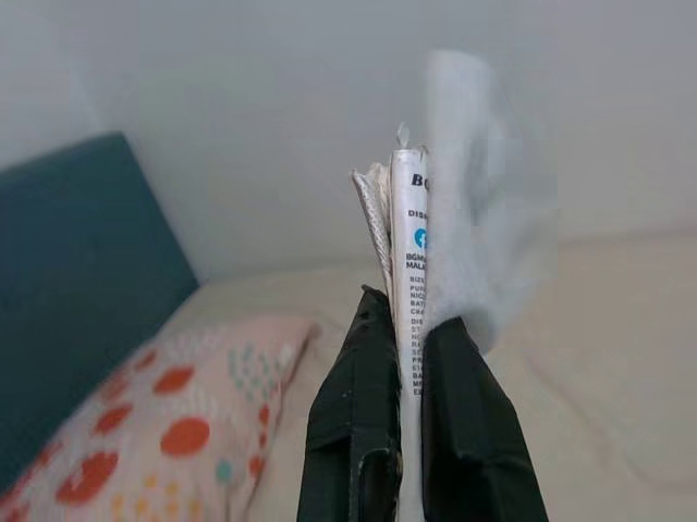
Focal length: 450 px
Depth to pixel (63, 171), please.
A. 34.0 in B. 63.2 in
A
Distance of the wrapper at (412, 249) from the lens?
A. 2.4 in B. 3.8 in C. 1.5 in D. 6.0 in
B
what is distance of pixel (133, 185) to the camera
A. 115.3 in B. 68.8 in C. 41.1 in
C
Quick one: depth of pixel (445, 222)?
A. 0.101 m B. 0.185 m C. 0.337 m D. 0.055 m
A
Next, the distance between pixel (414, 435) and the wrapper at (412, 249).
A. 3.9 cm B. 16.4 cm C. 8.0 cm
A
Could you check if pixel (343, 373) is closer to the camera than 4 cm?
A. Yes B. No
B
